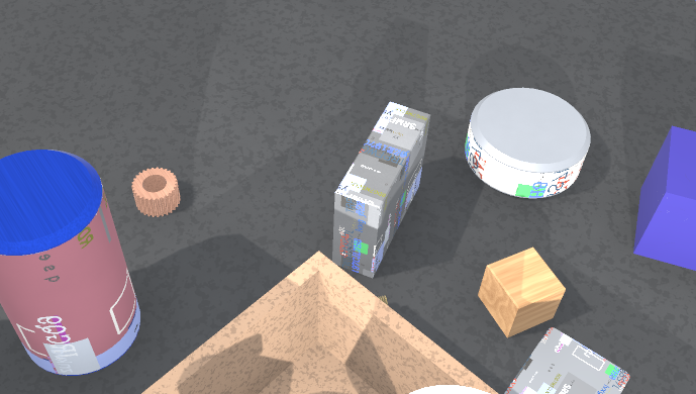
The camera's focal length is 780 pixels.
Q: What distance separates point (542, 350) from the camera in centimeters?
A: 46.5
Q: Estimate depth: the box at (379, 189). Give it in centimeters.
A: 45.1
Q: I want to know how far the gear at (156, 192) is from the camera. Give it in centimeters.
A: 51.2
